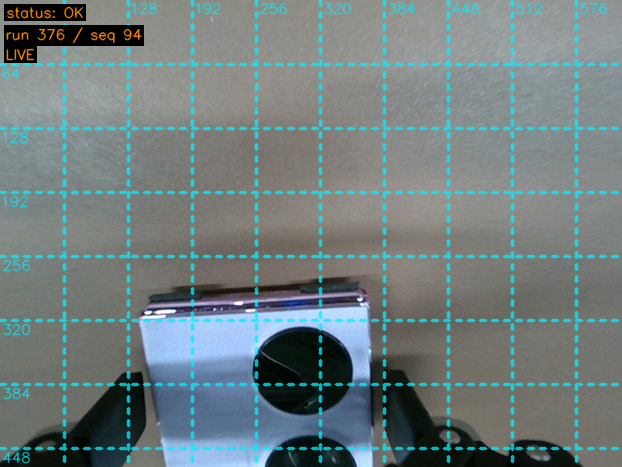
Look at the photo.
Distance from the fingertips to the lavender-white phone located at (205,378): 4 cm.
